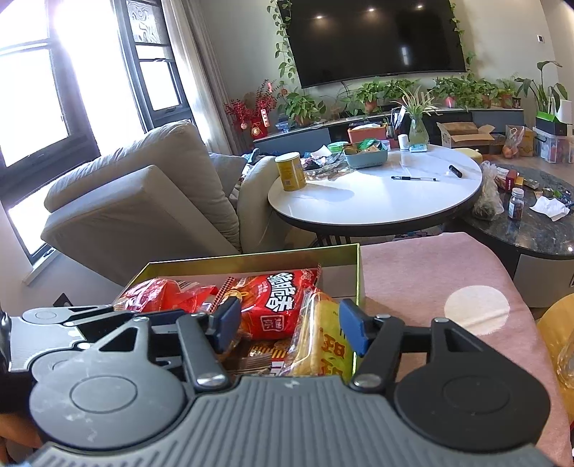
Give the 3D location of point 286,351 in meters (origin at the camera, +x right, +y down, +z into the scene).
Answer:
(-0.002, 0.087, 0.192)

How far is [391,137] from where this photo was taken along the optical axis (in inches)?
40.80

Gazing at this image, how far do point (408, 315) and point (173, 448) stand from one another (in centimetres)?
24.3

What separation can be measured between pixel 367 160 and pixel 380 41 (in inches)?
67.69

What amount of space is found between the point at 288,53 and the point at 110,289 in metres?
2.222

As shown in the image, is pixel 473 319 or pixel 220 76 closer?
pixel 473 319

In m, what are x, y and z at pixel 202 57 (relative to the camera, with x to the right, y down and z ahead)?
(-0.765, -1.601, 1.872)

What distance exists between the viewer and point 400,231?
1.885 ft

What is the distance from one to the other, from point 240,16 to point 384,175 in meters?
2.188

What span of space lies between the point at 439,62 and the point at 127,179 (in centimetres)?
253.6

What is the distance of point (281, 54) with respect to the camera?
1942mm

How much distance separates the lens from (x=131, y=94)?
1.425m

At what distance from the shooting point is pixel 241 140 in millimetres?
2281

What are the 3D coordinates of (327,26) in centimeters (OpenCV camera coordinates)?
(32.1, -180.6, 172.7)

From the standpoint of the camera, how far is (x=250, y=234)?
77.5cm

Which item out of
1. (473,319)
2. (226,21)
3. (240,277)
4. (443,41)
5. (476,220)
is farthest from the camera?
(226,21)

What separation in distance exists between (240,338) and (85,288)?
3.782ft

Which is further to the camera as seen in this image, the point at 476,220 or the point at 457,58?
the point at 457,58

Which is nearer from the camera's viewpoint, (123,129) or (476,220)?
(476,220)

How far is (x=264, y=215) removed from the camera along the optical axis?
2.799 ft

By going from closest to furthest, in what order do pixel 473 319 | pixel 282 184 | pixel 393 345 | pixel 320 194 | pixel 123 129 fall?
pixel 393 345
pixel 473 319
pixel 320 194
pixel 282 184
pixel 123 129

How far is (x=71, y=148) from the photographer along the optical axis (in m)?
0.944

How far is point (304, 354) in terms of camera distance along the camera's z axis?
5.97 inches
